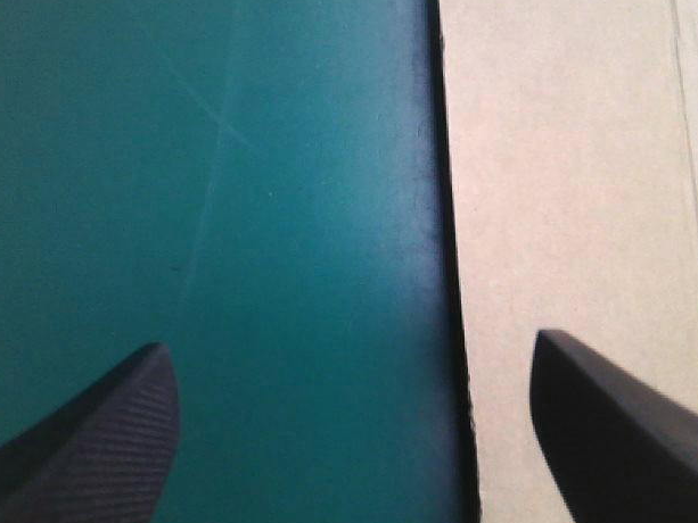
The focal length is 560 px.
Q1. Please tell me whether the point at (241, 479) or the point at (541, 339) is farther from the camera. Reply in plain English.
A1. My answer is the point at (241, 479).

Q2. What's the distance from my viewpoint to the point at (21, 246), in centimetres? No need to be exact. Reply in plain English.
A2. It's roughly 25 centimeters from the lens.

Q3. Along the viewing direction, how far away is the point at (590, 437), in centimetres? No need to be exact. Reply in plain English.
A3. I'd estimate 10 centimeters.

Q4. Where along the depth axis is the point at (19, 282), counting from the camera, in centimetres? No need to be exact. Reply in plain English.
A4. 25 centimeters from the camera.

